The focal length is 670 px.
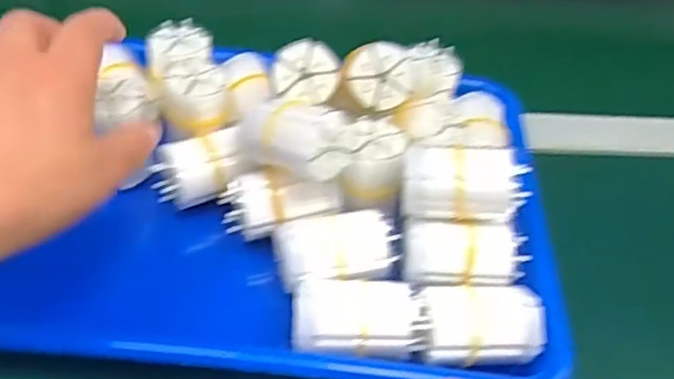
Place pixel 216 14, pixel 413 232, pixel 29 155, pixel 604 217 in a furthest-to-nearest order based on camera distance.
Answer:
pixel 216 14 → pixel 604 217 → pixel 413 232 → pixel 29 155

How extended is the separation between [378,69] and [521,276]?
0.142 metres

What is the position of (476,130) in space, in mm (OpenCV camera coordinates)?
(87, -37, 422)

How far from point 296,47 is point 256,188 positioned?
86 mm

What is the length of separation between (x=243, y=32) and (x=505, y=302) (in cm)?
159.9

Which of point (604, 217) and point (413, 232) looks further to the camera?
point (604, 217)

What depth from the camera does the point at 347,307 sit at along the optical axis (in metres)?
0.325

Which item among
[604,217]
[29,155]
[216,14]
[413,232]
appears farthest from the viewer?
[216,14]

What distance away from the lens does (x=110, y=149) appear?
0.291m

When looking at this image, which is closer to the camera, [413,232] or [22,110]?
[22,110]

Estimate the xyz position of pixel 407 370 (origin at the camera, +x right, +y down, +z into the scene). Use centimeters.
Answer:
(3.5, 8.9, 33.1)

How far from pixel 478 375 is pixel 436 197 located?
3.63 inches

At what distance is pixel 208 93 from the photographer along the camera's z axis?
0.405m

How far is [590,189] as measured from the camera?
32.59 inches

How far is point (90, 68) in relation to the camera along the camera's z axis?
11.66 inches

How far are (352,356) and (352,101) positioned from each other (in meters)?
0.146

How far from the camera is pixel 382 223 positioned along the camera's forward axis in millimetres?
372

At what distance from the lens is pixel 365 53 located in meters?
0.388

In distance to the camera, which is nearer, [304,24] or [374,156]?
[374,156]

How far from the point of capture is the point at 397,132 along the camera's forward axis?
38.4cm

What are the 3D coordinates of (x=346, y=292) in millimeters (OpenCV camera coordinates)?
(5, 51, 330)

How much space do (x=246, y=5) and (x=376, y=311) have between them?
159.0cm

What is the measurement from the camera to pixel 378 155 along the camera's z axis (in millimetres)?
371
